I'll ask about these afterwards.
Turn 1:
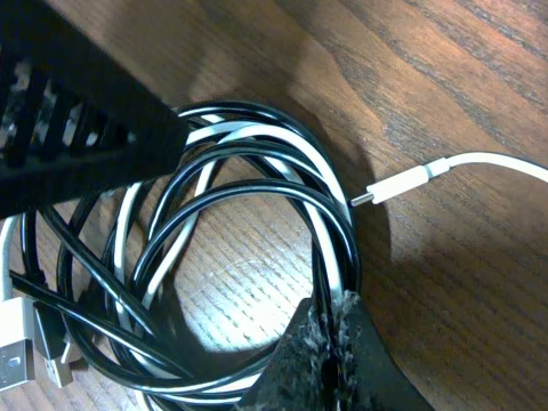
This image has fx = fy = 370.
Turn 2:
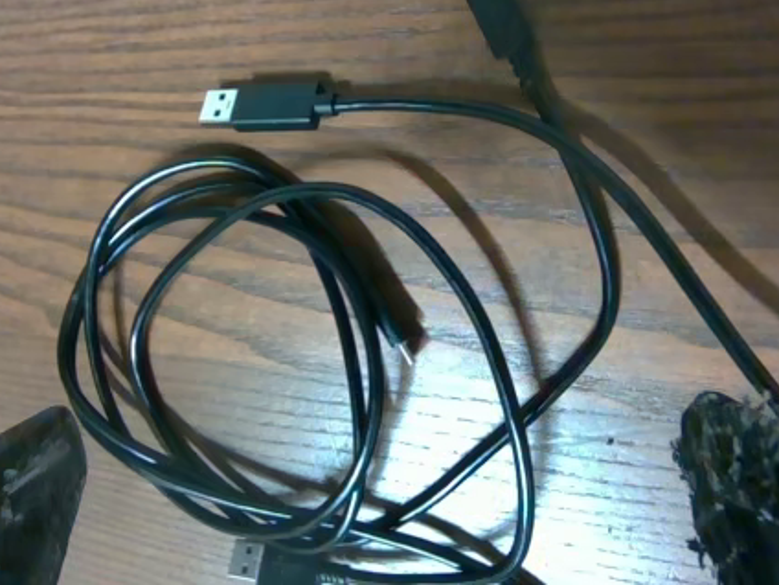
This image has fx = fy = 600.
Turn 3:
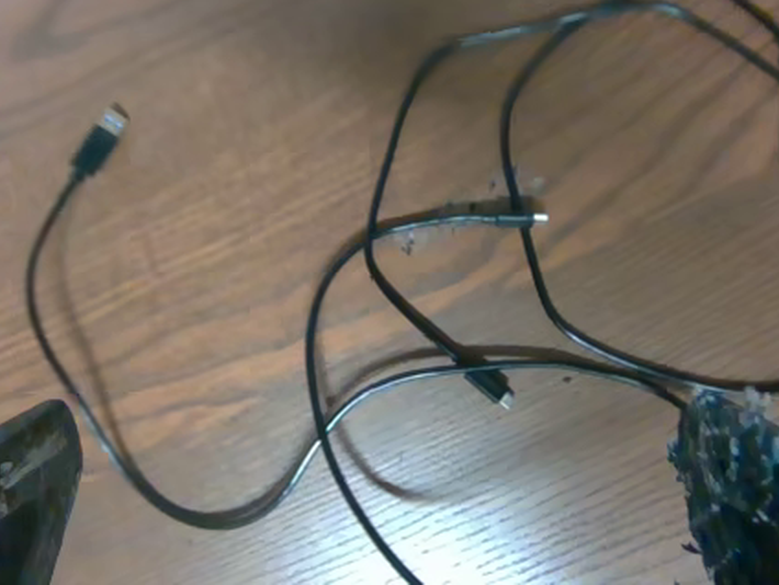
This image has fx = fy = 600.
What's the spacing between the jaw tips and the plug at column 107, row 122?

30.8cm

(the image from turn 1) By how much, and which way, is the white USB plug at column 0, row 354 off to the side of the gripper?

left: 10.5cm

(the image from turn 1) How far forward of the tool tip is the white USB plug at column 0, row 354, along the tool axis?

1.6cm

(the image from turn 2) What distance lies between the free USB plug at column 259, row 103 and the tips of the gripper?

12.0cm

